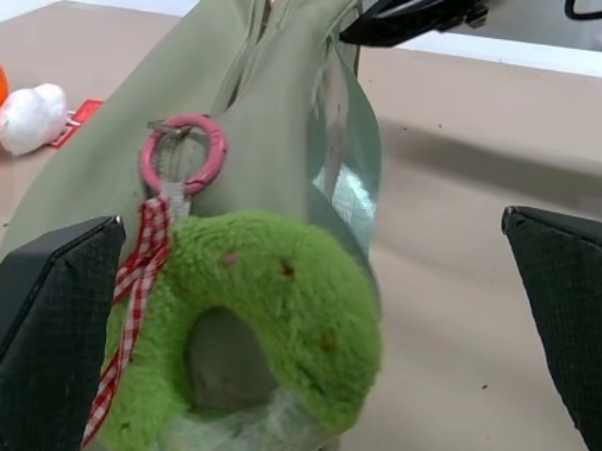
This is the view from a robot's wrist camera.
Q: I'd like to know which is nearer the camera: the surface at 67,10 or the surface at 590,182.
A: surface at 590,182
Q: I'd like to know which is nearer the camera: the surface at 13,293 or the surface at 454,138.
A: surface at 13,293
Q: I'd like to know which is nearer the camera: the surface at 50,112 or the surface at 126,200.
A: surface at 126,200
Q: Work out how far the surface at 14,337 is from the camera's viewpoint. (in inches)
A: 2.4
Q: Could you work out the distance between the surface at 590,182 and the surface at 13,293 in inches?
A: 16.9
Q: How far apart are the surface at 126,200 and the surface at 50,112 in real space, point to point in inches?
A: 14.2
